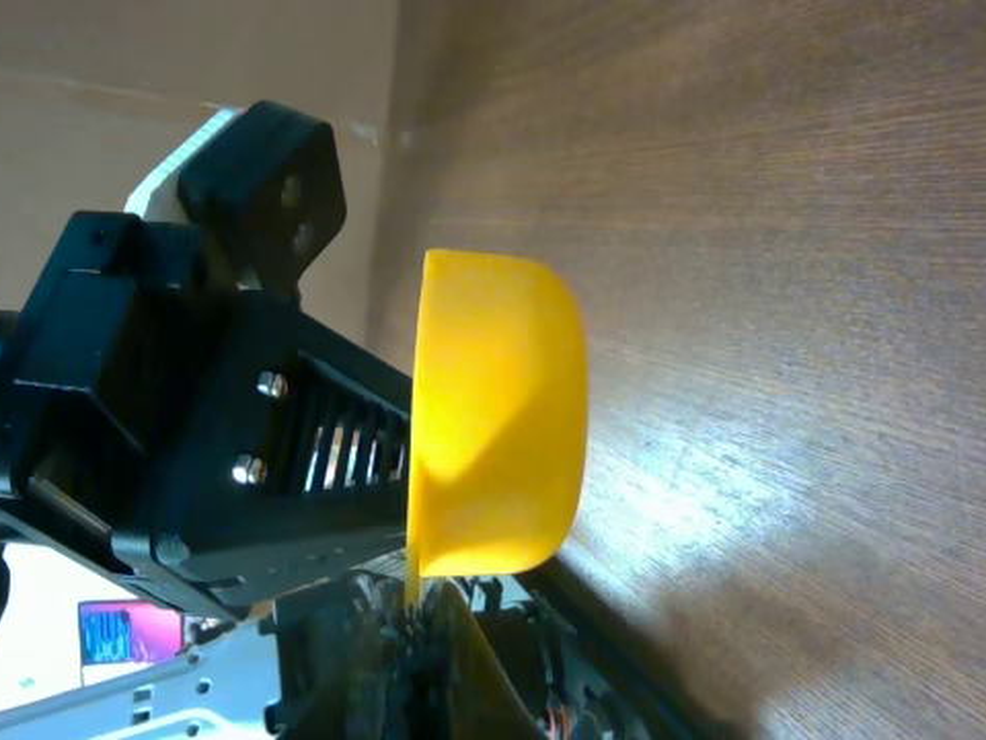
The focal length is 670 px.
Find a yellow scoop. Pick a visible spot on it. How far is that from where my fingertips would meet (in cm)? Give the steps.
Where the fingertips would meet: at (422, 613), depth ≈ 9.5 cm
Yellow scoop: at (500, 391), depth ≈ 10.0 cm
Ahead = object depth − fingertip depth = 10.0 − 9.5 = 0.5 cm
Right of the fingertips ≈ 1.2 cm
Down from the fingertips ≈ -3.1 cm
Total distance = √(ahead² + right² + down²) = √(0.5² + 1.2² + (-3.1)²) = 3.4 cm
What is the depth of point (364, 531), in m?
0.140
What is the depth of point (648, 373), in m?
0.342
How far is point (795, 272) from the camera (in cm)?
26.1
